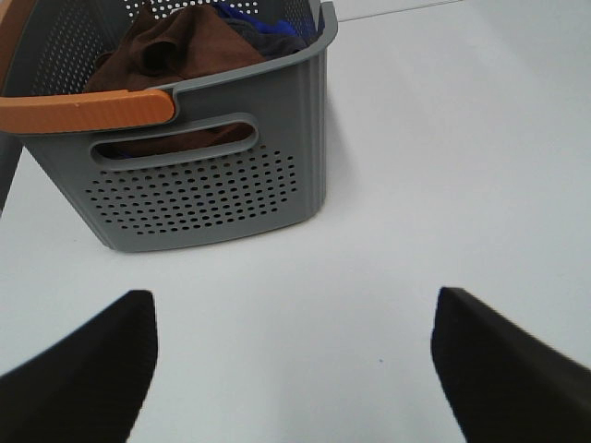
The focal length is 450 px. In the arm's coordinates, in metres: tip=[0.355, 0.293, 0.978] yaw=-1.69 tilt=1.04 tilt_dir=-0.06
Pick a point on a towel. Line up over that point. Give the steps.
Towel: pixel (176, 47)
Where the gripper would land: below the picture
Offset right in the picture ≈ -0.122 m
Offset up in the picture ≈ 0.337 m
Picture right, in the arm's axes = (cos(yaw), sin(yaw)) = (cos(-1.69), sin(-1.69)) = (-0.119, -0.993)
Picture up, in the arm's axes = (-sin(yaw), cos(yaw)) = (0.993, -0.119)
Move = offset right × picture right + offset up × picture up = -0.122 × (-0.119, -0.993) + 0.337 × (0.993, -0.119) = (0.349, 0.081) m
Goal = tip + move = (0.355, 0.293) + (0.349, 0.081) = (0.704, 0.374) m
Distance to move = √(0.349² + 0.081²) = 0.358 m
Lined up to begin with (within 0.02 m)? 0.358 ≥ 0.02, so no
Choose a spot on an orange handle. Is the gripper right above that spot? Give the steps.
Orange handle: pixel (84, 111)
Where the gripper would land: below the picture
Offset right in the picture ≈ -0.140 m
Offset up in the picture ≈ 0.179 m
Picture right, in the arm's axes = (cos(yaw), sin(yaw)) = (cos(-1.69), sin(-1.69)) = (-0.119, -0.993)
Picture up, in the arm's axes = (-sin(yaw), cos(yaw)) = (0.993, -0.119)
Move = offset right × picture right + offset up × picture up = -0.140 × (-0.119, -0.993) + 0.179 × (0.993, -0.119) = (0.194, 0.118) m
Goal = tip + move = (0.355, 0.293) + (0.194, 0.118) = (0.549, 0.411) m
Distance to move = √(0.194² + 0.118²) = 0.227 m
Lined up (within 0.02 m)? 0.227 ≥ 0.02, so no
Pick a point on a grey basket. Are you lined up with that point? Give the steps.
Grey basket: pixel (204, 185)
Where the gripper would land: below the picture
Offset right in the picture ≈ -0.086 m
Offset up in the picture ≈ 0.193 m
Picture right, in the arm's axes = (cos(yaw), sin(yaw)) = (cos(-1.69), sin(-1.69)) = (-0.119, -0.993)
Picture up, in the arm's axes = (-sin(yaw), cos(yaw)) = (0.993, -0.119)
Move = offset right × picture right + offset up × picture up = -0.086 × (-0.119, -0.993) + 0.193 × (0.993, -0.119) = (0.202, 0.062) m
Goal = tip + move = (0.355, 0.293) + (0.202, 0.062) = (0.557, 0.355) m
Distance to move = √(0.202² + 0.062²) = 0.211 m
Lined up (within 0.02 m)? 0.211 ≥ 0.02, so no
